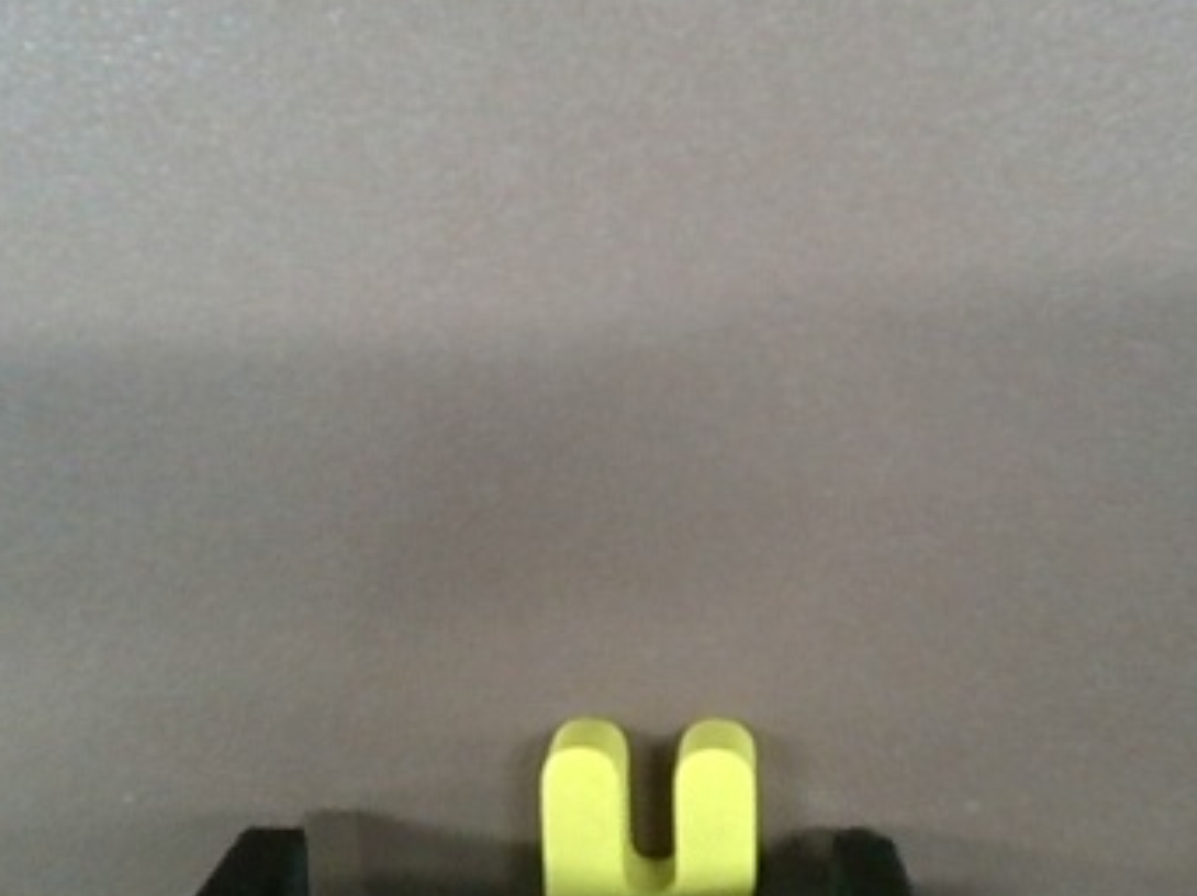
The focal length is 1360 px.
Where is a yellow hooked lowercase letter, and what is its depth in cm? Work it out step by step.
Pixel: (642, 873)
Endpoints: (544, 875), (757, 875)
Size in the image = 757 - 544 = 213 px
Actual size ≈ 2.3 cm
Depth = focal length * actual size / size in the image = 1360 * 2.3 / 213 = 14.7 cm
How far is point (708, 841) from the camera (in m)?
0.145
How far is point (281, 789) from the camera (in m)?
0.156
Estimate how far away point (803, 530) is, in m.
0.146
